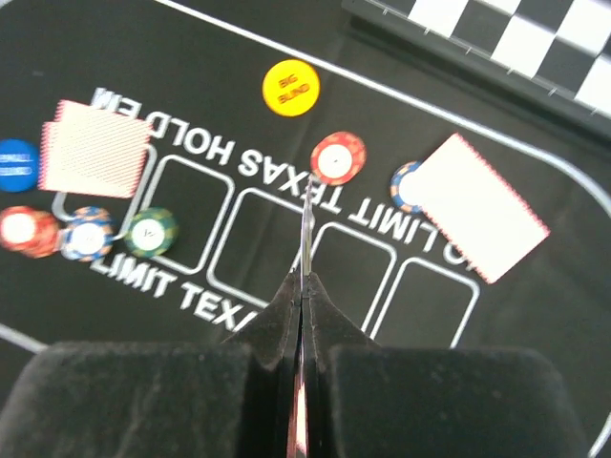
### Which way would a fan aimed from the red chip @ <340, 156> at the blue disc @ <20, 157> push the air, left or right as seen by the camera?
left

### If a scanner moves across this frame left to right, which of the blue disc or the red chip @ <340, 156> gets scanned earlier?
the blue disc

